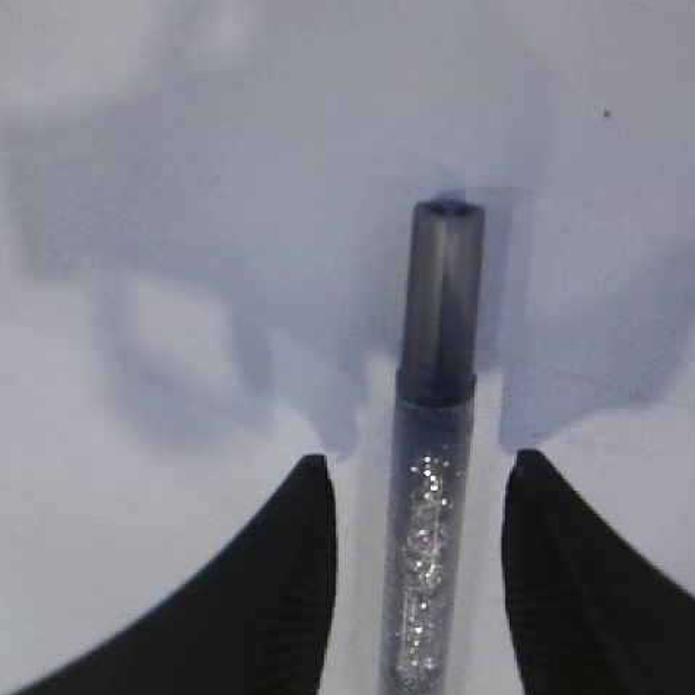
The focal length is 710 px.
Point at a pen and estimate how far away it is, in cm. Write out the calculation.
Location: (434, 498)
Endpoints: (393, 448), (468, 453)
Span in pixels = sqrt((468 - 393)^2 + (453 - 448)^2) = 75 px
Actual span ≈ 1.4 cm
Distance = focal length * actual span / span in pixels = 710 * 1.4 / 75 = 13.3 cm
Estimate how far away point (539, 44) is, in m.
0.109
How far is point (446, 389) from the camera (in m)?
0.120
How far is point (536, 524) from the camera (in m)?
0.094
